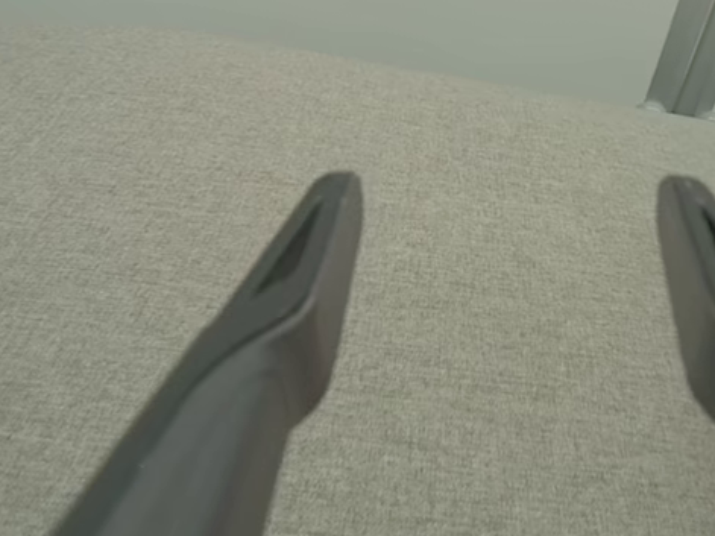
- depth reading for the surface at <421, 91>: 40cm
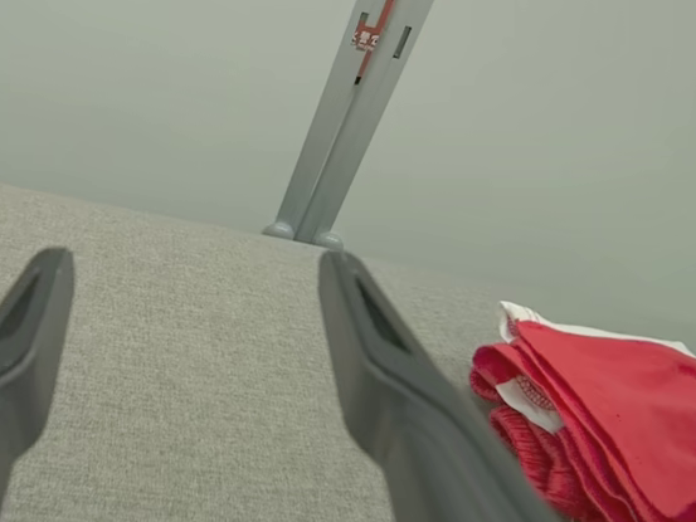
- depth reading for the surface at <157, 6>: 60cm
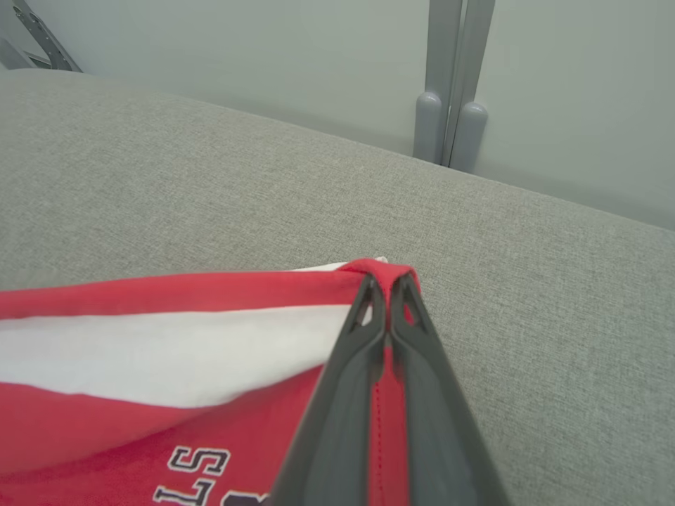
- depth reading for the surface at <116, 161>: 30cm
